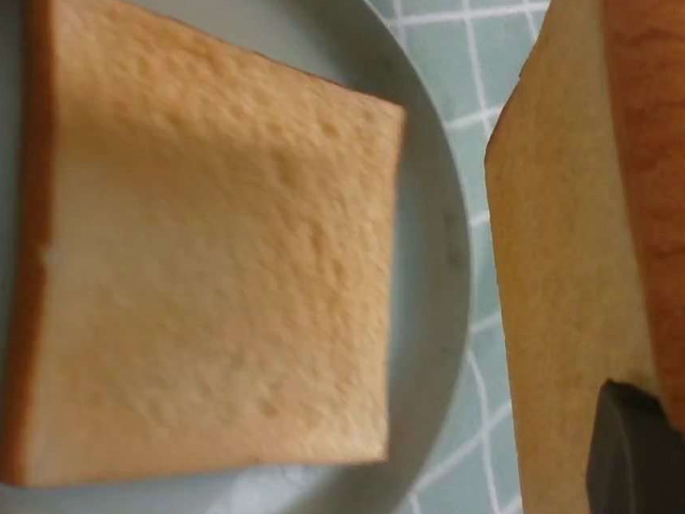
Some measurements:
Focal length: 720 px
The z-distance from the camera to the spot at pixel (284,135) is 21.7 cm.
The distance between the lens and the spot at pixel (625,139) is 10.4 cm.
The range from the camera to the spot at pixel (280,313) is 21.5 cm.
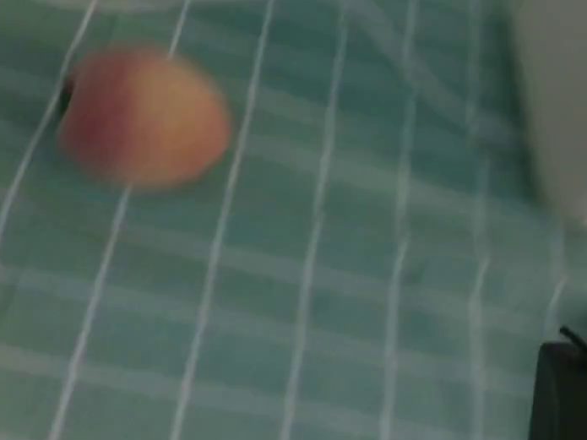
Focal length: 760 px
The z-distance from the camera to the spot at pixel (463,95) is 47.4 cm.
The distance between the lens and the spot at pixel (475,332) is 40.1 cm.
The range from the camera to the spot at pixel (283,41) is 45.6 cm.
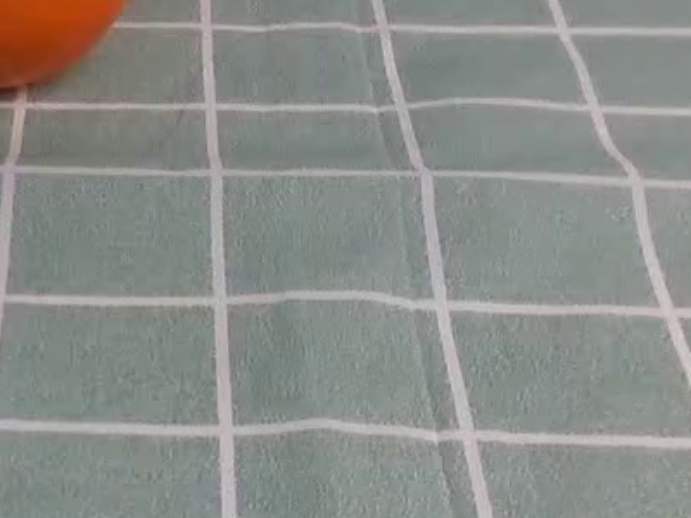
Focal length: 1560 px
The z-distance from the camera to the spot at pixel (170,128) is 37.7 cm.
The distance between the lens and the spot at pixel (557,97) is 40.7 cm.
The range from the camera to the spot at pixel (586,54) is 42.5 cm.
